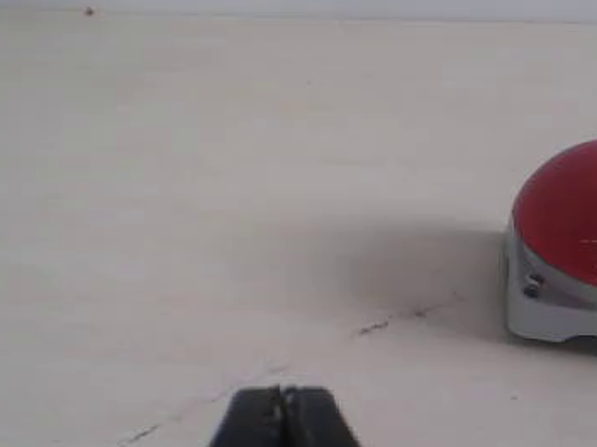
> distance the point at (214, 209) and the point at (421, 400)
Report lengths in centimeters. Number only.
17.0
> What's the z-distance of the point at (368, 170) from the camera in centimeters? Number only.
49.0
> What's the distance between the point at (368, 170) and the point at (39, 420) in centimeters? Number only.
23.9
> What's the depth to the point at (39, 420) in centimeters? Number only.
33.8
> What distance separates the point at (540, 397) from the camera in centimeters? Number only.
34.8
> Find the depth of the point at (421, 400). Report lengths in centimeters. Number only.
34.7
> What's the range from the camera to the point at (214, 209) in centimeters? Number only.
45.9
